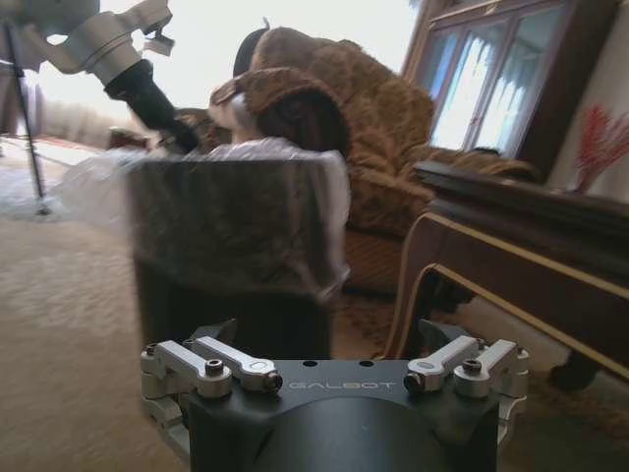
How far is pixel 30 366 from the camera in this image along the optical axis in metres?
0.618

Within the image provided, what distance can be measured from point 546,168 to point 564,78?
598 mm

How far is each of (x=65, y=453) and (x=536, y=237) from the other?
2.392ft

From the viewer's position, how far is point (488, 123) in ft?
9.515

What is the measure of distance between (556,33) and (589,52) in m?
0.280

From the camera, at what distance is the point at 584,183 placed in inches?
93.58

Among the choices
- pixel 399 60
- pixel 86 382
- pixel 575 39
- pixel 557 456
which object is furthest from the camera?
pixel 399 60

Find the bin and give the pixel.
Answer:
(237, 236)

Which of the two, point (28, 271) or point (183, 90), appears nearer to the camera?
point (28, 271)

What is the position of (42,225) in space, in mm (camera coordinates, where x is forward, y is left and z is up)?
(1188, 830, 42)

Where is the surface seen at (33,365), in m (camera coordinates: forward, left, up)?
(0.622, 0.450, -0.206)

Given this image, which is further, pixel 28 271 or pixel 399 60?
pixel 399 60

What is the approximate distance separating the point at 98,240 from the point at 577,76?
9.929 ft

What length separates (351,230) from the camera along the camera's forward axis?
130.1 centimetres

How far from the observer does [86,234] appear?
1232mm

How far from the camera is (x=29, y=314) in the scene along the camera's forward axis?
748 millimetres

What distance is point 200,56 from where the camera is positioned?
3.201 metres

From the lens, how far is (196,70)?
126.70 inches
